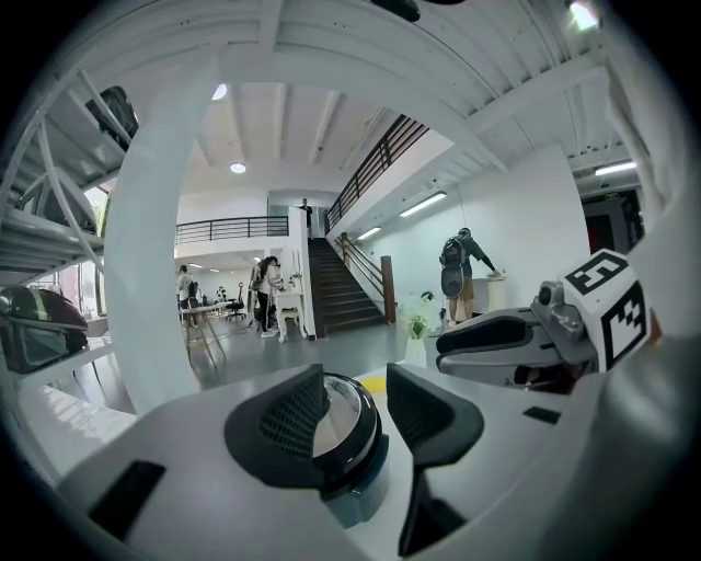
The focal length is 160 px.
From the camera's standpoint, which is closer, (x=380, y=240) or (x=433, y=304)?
(x=433, y=304)

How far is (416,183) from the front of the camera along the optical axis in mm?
2409

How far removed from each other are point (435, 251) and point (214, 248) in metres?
7.079

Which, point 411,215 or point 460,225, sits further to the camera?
point 411,215

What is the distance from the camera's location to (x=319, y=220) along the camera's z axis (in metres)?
6.856

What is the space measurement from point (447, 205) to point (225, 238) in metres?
6.985

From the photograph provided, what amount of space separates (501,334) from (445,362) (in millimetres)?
73

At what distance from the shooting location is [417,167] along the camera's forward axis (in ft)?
6.537

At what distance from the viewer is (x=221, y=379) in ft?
4.509

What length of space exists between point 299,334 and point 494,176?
4.376 m

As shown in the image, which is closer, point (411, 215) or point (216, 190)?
point (411, 215)

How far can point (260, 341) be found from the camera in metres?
2.537

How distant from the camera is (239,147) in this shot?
409.3cm

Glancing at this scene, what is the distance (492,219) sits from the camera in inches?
86.84

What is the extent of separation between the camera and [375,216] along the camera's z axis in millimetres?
4068

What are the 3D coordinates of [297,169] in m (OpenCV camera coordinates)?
(-2.391, -4.839, 6.041)

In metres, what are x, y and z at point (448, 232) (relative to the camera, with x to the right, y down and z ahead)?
(1.951, -1.029, 3.059)
